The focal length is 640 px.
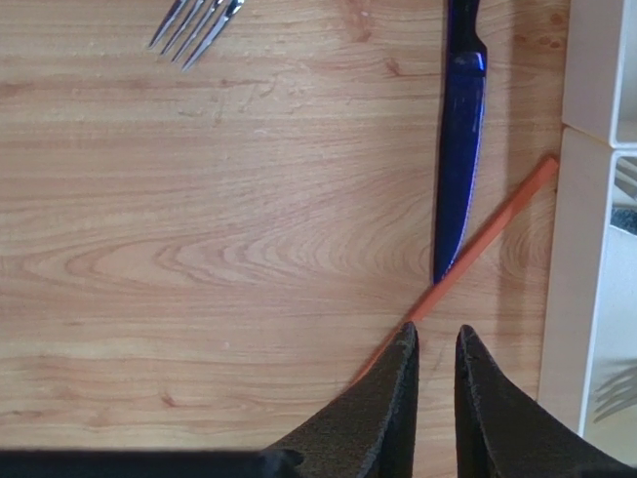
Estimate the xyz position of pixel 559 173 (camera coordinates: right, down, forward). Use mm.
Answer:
(117, -33, 295)

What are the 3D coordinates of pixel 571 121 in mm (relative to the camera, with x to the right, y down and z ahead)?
(114, -54, 274)

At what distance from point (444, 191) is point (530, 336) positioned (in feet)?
0.313

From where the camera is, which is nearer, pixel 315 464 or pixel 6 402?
pixel 315 464

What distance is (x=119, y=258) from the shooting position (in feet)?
1.088

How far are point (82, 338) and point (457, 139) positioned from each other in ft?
0.703

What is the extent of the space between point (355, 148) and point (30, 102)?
14.5 centimetres

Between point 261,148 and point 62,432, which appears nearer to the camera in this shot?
point 261,148

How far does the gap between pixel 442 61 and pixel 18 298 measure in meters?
0.237

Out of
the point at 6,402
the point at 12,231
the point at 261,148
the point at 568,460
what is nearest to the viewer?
the point at 568,460

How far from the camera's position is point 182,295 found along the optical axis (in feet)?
1.100

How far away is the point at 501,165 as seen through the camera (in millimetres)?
303

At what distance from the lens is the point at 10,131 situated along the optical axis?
316 millimetres

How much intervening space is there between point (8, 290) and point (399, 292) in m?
0.191

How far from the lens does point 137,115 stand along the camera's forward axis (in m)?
0.310

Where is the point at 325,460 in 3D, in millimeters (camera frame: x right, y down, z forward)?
(1, 25, 73)

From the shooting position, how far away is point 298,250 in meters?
0.324

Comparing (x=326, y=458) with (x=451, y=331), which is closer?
(x=326, y=458)

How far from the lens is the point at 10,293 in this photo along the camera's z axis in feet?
1.118

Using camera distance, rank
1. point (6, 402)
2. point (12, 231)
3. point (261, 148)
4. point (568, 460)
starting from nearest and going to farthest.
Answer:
point (568, 460) → point (261, 148) → point (12, 231) → point (6, 402)

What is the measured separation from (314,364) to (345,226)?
7.9 centimetres

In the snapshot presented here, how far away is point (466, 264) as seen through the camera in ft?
1.039

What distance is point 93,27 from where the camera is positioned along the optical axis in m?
0.300
